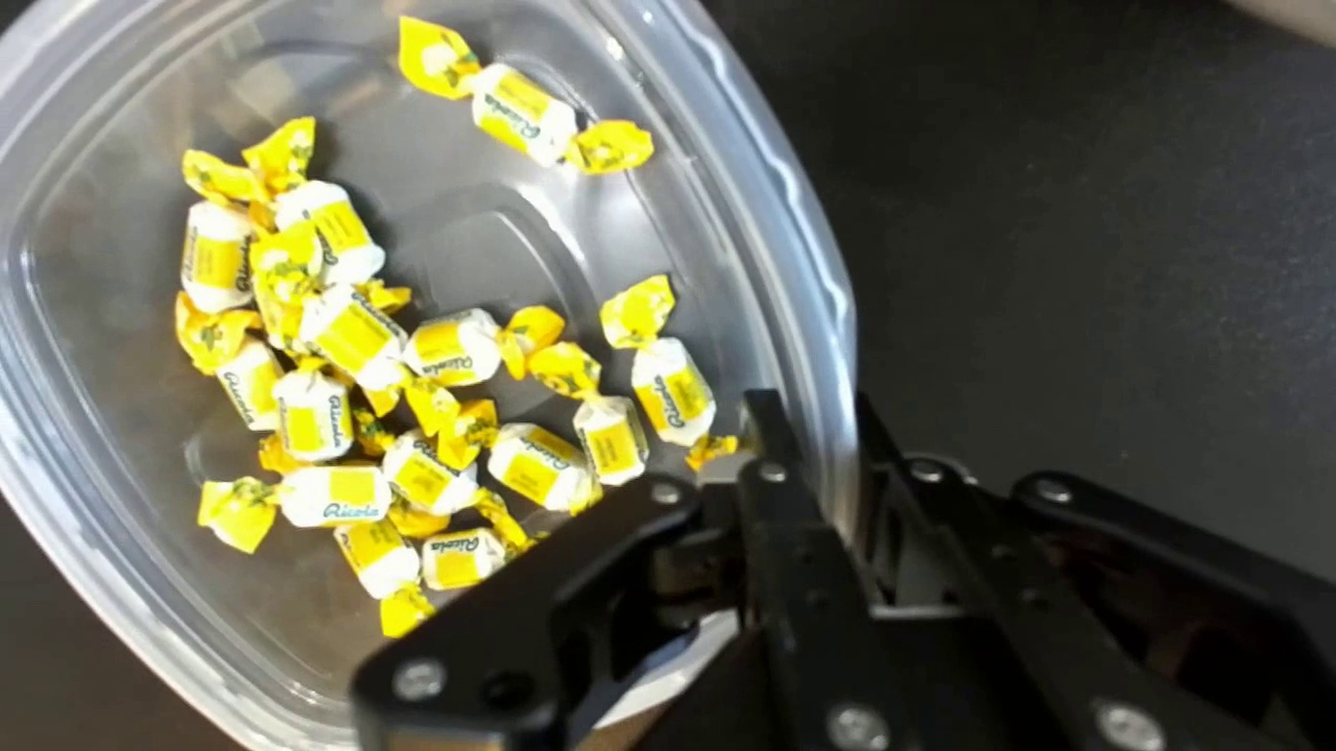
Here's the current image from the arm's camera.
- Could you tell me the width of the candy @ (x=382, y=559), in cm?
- 1.6 cm
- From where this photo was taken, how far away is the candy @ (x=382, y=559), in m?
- 0.214 m
